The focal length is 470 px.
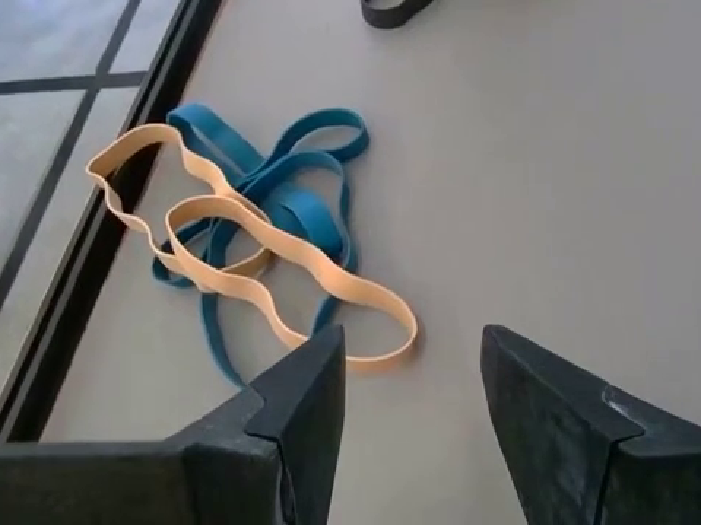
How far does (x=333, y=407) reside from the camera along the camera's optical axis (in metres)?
0.088

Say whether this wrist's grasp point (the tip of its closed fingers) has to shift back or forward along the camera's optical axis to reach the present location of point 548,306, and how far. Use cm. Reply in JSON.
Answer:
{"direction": "forward", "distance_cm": 11.5}

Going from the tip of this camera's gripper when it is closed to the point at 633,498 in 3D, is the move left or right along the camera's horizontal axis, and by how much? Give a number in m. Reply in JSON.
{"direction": "right", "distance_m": 0.018}

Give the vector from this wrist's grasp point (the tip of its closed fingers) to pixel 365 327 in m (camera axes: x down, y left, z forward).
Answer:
(0.014, 0.006, 0.138)

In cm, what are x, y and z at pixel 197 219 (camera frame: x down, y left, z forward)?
(-2.6, 9.1, 28.7)

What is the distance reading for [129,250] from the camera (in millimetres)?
315

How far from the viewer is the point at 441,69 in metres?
0.303

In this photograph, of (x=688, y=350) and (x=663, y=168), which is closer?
(x=688, y=350)

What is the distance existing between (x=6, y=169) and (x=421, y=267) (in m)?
2.129

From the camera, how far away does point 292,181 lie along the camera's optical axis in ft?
0.976

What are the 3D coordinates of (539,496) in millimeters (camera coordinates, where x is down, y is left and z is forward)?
(39, -31, 76)

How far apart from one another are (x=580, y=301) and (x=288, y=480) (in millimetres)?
199

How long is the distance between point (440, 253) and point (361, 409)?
0.297ft

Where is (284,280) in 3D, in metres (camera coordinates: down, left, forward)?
(0.010, 0.038, 0.273)

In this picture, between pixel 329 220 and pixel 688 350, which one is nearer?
pixel 688 350

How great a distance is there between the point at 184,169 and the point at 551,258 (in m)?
0.243

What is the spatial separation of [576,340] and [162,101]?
0.319m

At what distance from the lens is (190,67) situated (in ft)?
1.227

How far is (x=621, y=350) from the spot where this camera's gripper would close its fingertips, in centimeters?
14.6

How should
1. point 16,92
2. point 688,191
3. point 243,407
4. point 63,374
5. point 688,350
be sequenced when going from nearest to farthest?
point 243,407, point 688,350, point 688,191, point 63,374, point 16,92

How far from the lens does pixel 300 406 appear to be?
0.222ft

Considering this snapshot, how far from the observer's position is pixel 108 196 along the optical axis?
299mm

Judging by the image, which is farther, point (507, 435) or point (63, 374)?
point (63, 374)

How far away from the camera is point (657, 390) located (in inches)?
7.72

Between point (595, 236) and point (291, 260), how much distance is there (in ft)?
0.519

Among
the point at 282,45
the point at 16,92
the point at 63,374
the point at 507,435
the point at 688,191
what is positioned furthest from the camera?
the point at 16,92

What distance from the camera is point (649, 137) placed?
24.3 cm
